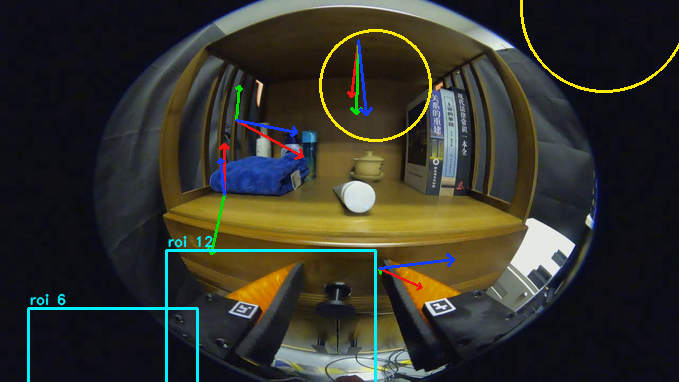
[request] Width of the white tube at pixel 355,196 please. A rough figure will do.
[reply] 41 mm
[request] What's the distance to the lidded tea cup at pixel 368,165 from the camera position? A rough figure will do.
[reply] 396 mm
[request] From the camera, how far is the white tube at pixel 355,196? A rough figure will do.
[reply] 197 mm
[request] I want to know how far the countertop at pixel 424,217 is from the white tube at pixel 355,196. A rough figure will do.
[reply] 87 mm
